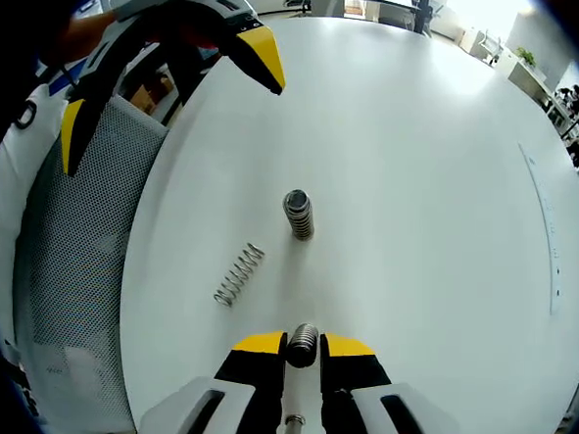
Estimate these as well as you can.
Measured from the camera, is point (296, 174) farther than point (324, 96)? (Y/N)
N
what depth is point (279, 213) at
around 17.2 cm
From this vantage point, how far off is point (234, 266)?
around 16.1 cm
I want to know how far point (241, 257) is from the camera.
around 16.3 cm
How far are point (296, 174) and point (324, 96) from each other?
around 12.2 cm
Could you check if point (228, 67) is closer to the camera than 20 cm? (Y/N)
N
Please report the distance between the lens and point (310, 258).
around 15.6 cm
